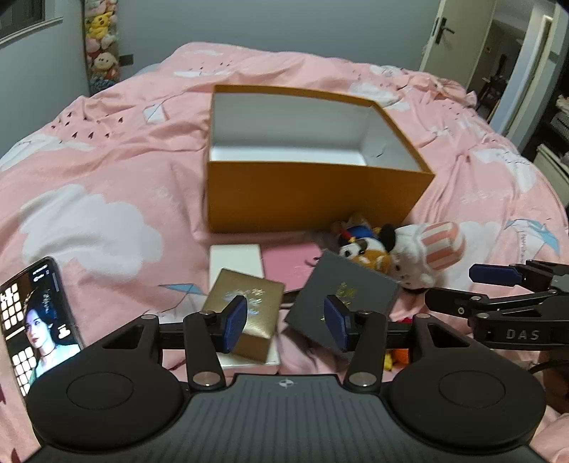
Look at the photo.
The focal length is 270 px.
Question: Between the surface at (173, 67) and the surface at (98, 84), which is further from where the shot was taken? Reply in plain English.
Answer: Between the surface at (98, 84) and the surface at (173, 67), the more distant from the lens is the surface at (98, 84).

Question: Compute the depth of the surface at (228, 254) in camera coordinates. Reply in plain English.
Answer: From the viewpoint of this photo, the surface at (228, 254) is 30.4 centimetres away.

Question: The surface at (402, 375) is how far from the camera? Reply in plain English.
Answer: Along the camera's viewing axis, the surface at (402, 375) is 5.8 centimetres out.

Question: For this image, determine the depth of the surface at (436, 128). Reply in plain English.
Answer: Judging by eye, the surface at (436, 128) is 70.2 centimetres from the camera.

Question: How far does the surface at (495, 220) lie from the point of view of this shot? Reply in plain English.
Answer: The z-distance from the camera to the surface at (495, 220) is 29.4 centimetres.

Question: What distance separates the surface at (183, 228) from the camera? Reply in plain English.
Answer: The camera is separated from the surface at (183, 228) by 27.4 centimetres.

Question: How far does the surface at (402, 375) sit from the surface at (98, 84)? Reply in plain English.
Answer: The distance from the surface at (98, 84) to the surface at (402, 375) is 226.2 centimetres.

